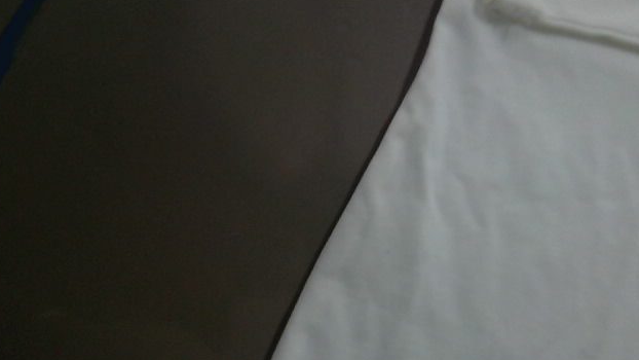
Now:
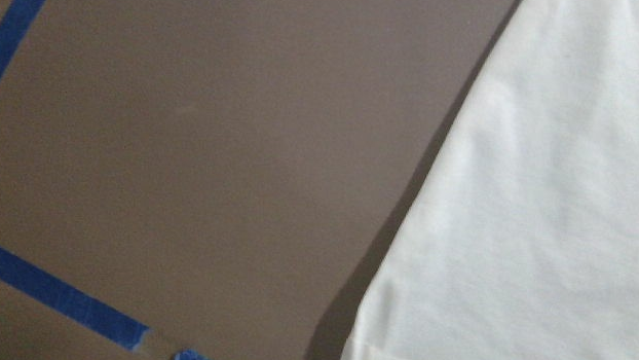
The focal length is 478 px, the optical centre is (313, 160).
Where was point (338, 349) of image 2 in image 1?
out of view
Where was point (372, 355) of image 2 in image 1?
out of view
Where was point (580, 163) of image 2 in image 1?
[404, 344]
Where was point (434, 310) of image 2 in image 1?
out of view
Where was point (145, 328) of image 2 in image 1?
out of view
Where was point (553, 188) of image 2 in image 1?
out of view
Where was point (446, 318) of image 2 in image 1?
out of view
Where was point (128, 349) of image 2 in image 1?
out of view
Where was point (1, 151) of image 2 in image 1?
out of view
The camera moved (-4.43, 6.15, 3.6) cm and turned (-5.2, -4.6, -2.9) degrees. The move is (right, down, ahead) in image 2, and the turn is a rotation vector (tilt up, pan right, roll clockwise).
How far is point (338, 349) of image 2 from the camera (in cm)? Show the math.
Same point in image 1: out of view, so can't triangulate
Estimated depth ≈ 16.8 cm
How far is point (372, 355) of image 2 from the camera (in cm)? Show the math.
Same point in image 1: out of view, so can't triangulate
Estimated depth ≈ 16.8 cm
